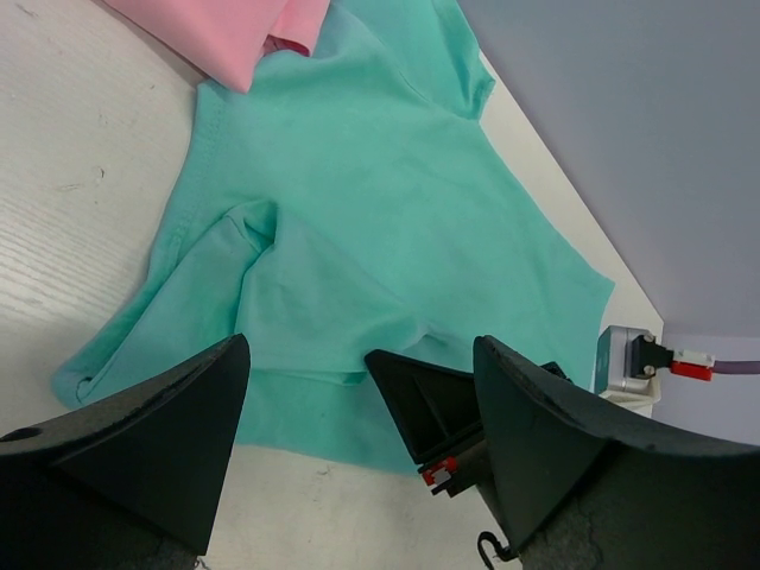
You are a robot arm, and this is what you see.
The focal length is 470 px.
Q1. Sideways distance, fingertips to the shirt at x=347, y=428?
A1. Roughly 1.8 cm left.

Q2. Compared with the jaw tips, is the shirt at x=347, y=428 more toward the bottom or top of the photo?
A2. The shirt at x=347, y=428 is closer to the bottom edge than the jaw tips.

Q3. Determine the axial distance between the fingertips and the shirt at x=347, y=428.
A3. That'd be 5.4 cm.

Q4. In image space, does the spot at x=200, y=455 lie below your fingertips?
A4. Yes.

